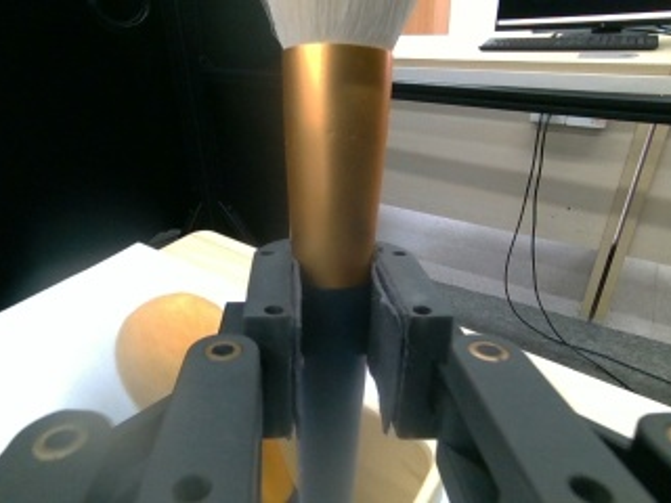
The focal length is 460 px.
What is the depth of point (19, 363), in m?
0.409
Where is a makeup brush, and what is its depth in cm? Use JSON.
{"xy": [336, 34], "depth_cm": 7.7}
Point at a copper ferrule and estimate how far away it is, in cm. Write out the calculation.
Pixel: (336, 74)
Endpoints: (337, 45), (337, 286)
Span in pixels = 286 - 45 = 241 px
Physical span ≈ 4.5 cm
Distance = focal length * physical span / span in pixels = 460 * 4.5 / 241 = 8.6 cm
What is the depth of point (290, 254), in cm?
10.1
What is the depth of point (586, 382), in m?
0.371
